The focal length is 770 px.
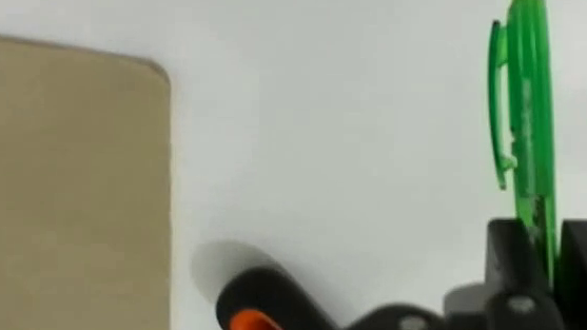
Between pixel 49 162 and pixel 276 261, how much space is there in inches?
3.89

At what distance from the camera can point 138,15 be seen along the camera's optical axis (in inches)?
11.49

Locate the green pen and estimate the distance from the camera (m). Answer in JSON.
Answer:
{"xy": [531, 89], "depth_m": 0.156}

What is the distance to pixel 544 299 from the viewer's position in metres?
0.124

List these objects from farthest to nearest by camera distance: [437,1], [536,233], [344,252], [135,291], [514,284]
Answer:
[135,291] → [344,252] → [437,1] → [536,233] → [514,284]

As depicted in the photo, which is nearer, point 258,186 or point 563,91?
point 563,91

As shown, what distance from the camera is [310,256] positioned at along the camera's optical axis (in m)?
0.325

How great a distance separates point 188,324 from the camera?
353 millimetres

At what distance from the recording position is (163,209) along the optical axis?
0.327 metres

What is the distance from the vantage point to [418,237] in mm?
311

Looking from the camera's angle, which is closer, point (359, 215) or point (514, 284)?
point (514, 284)

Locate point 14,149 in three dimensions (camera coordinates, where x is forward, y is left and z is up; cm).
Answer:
(32.5, 10.9, 0.6)

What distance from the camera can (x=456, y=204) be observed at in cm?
30.1

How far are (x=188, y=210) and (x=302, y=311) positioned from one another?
6.3cm

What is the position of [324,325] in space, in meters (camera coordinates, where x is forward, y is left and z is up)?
(0.320, -0.013, -0.067)

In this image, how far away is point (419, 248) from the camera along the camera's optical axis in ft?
1.026

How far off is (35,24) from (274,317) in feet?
0.467

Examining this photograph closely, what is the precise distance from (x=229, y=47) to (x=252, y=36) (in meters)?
0.010
